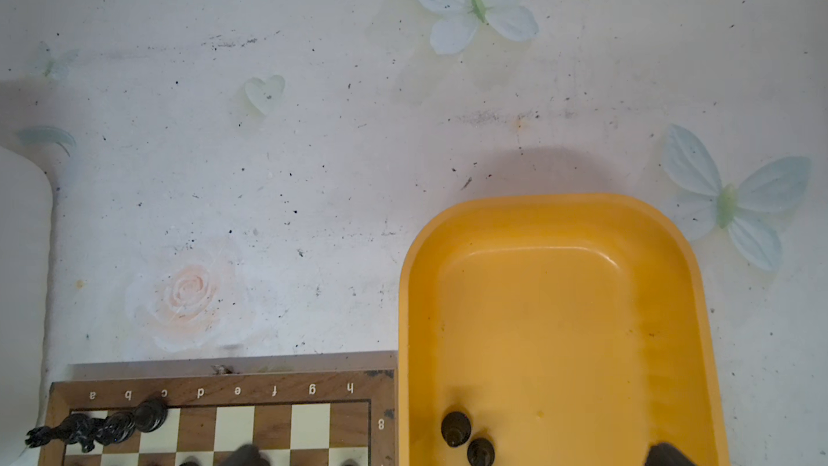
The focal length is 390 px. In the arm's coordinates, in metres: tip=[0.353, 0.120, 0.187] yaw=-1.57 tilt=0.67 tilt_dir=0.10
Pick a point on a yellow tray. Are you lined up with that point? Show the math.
Yellow tray: at (557, 309)
Spot straight below the gripper: (470, 375)
Error right in the picture ≈ 0.061 m
Error up in the picture ≈ 0.041 m
Picture right, in the arm's axes = (cos(yaw), sin(yaw)) = (cos(-1.57), sin(-1.57)) = (0.001, -1.000)
Picture up, in the arm's axes = (-sin(yaw), cos(yaw)) = (1.000, 0.001)
Move = error right * picture right + error up * picture up = 0.061 * (0.001, -1.000) + 0.041 * (1.000, 0.001) = (0.041, -0.061) m
Target = tip + move = (0.353, 0.120) + (0.041, -0.061) = (0.394, 0.059) m
Length of the move = sqrt(0.041^2 + (-0.061)^2) = 0.073 m
Lined up (within 0.02 m)? 0.073 >= 0.02, so no
